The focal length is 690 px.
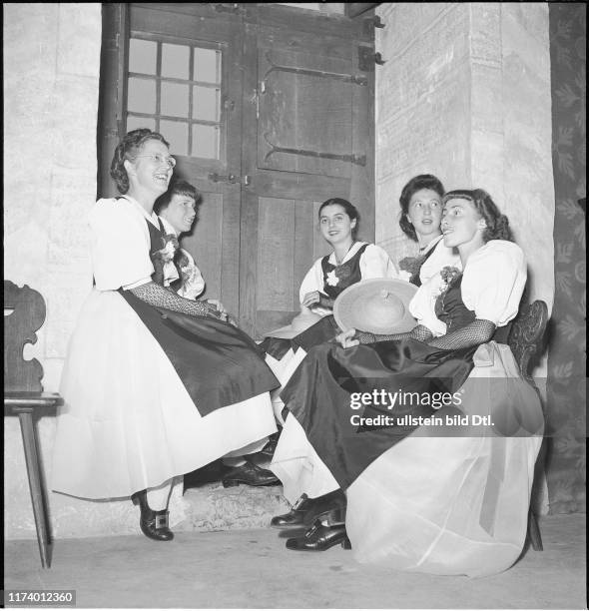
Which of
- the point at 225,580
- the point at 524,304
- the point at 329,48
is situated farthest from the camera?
the point at 329,48

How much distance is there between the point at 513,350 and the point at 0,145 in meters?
2.68

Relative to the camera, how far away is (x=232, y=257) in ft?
15.5

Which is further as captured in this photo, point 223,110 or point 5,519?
point 223,110

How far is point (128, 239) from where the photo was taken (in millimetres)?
3400

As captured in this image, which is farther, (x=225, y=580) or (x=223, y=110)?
(x=223, y=110)

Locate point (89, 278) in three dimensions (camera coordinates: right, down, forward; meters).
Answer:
(-1.07, -0.14, 3.62)

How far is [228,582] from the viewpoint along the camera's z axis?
276 cm

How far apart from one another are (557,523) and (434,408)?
4.97ft

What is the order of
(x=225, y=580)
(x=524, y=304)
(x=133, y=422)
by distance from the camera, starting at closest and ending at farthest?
1. (x=225, y=580)
2. (x=133, y=422)
3. (x=524, y=304)

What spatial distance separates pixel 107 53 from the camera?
4.45m

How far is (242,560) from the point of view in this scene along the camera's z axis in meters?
3.07

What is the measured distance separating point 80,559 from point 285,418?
3.69ft

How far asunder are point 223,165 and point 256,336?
120 centimetres

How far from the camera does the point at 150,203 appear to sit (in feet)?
12.2

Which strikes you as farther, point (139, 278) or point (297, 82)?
point (297, 82)

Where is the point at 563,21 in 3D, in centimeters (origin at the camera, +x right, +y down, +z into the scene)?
(174, -184, 449)

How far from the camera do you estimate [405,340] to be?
129 inches

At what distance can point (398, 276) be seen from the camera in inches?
177

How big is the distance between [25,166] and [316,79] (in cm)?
231

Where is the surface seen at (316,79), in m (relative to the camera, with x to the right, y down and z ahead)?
(0.16, -1.64, 5.03)

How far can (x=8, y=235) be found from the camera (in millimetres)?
3533

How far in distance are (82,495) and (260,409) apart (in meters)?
0.94
